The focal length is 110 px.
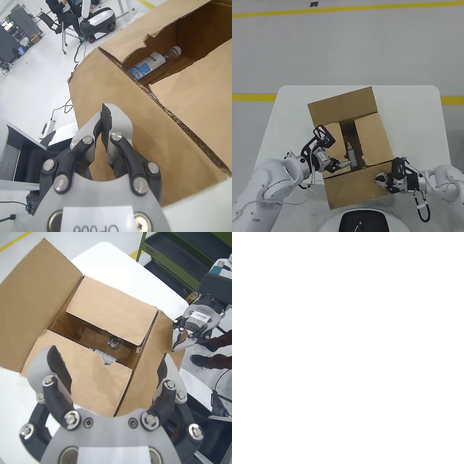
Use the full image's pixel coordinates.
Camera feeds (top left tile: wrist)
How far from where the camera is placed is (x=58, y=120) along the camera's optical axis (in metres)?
1.294

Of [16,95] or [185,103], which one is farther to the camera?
[16,95]

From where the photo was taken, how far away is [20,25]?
3.017 meters

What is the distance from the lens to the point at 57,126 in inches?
49.47

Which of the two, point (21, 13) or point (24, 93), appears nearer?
point (24, 93)

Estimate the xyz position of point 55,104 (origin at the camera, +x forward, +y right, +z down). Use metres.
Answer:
(1.486, -0.927, -0.171)

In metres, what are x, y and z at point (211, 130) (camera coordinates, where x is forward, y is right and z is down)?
(0.096, 0.082, 0.012)

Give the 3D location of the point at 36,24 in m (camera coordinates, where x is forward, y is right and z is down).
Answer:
(3.302, -2.939, -3.459)

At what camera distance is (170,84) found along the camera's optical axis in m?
0.141

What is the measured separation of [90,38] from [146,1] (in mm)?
1436

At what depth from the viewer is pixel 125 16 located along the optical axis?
1985 mm

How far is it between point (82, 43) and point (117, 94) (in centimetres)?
254.7

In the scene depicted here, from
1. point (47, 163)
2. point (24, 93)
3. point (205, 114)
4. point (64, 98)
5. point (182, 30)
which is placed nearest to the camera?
point (47, 163)

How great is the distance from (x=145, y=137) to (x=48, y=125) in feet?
4.778

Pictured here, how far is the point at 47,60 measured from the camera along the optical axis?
7.649 ft

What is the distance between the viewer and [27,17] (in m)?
3.023

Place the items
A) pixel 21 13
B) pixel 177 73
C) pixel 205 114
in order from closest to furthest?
1. pixel 205 114
2. pixel 177 73
3. pixel 21 13

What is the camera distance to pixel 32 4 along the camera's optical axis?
299.4 centimetres

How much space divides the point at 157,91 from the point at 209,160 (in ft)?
0.287

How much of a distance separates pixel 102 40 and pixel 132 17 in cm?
70.8

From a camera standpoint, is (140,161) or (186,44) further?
(186,44)

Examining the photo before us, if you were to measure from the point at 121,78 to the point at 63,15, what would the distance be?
8.346 ft

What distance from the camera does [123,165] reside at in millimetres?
75
